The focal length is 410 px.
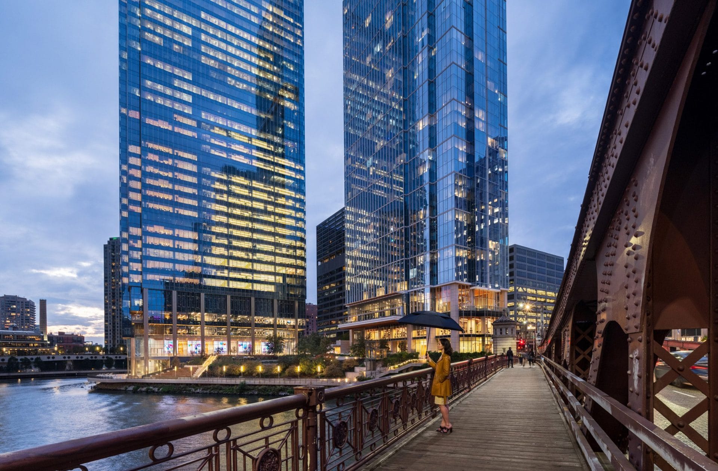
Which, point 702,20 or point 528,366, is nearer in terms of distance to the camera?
point 702,20

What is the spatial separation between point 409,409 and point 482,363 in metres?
12.5

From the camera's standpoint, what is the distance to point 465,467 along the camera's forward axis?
19.5 feet

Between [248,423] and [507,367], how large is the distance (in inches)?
836

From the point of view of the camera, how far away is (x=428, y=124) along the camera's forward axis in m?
66.9

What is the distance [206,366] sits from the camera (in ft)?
213

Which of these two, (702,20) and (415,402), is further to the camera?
(415,402)

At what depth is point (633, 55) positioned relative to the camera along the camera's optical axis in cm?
306

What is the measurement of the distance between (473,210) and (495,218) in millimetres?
5697

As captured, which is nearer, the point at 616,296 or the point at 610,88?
the point at 610,88

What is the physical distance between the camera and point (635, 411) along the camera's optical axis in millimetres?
3553

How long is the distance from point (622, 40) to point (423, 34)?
248ft

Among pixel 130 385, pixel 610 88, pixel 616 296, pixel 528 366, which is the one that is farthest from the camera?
pixel 130 385

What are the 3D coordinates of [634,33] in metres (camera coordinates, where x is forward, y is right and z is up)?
(2.94, 1.98, 1.45)

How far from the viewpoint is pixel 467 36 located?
6631 cm

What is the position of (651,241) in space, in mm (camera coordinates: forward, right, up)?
(3096, 2220, -48)

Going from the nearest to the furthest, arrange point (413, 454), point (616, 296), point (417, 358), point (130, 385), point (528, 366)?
point (616, 296) < point (413, 454) < point (528, 366) < point (417, 358) < point (130, 385)

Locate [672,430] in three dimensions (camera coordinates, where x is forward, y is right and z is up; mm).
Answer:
(3947, 3026, -1879)

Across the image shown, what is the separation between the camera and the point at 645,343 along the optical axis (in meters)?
3.33

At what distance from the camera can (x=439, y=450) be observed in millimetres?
6930

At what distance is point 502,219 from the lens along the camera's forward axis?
68.0m

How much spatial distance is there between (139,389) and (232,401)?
68.1 ft

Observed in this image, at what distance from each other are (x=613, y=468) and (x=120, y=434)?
6.10 m
